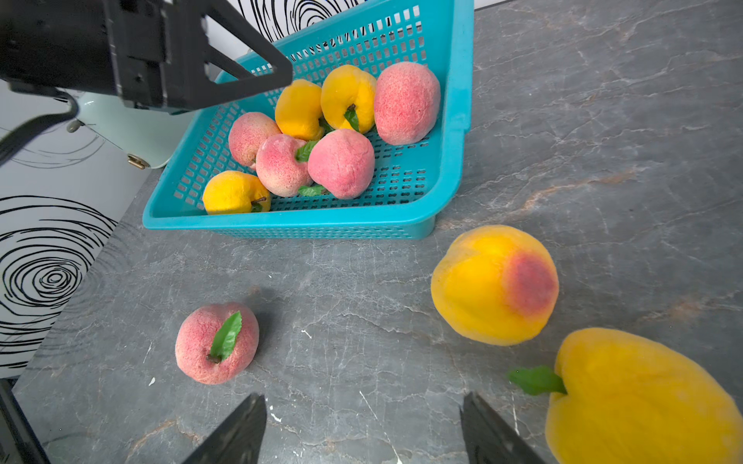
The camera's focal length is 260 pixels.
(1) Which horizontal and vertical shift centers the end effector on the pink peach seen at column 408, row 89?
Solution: Right: 1.7 in / up: 3.6 in.
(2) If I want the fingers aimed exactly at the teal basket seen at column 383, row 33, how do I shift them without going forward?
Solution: Right: 0.8 in / up: 5.8 in.
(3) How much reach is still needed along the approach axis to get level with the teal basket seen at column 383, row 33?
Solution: About 12.1 in.
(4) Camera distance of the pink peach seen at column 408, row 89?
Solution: About 10.1 in.
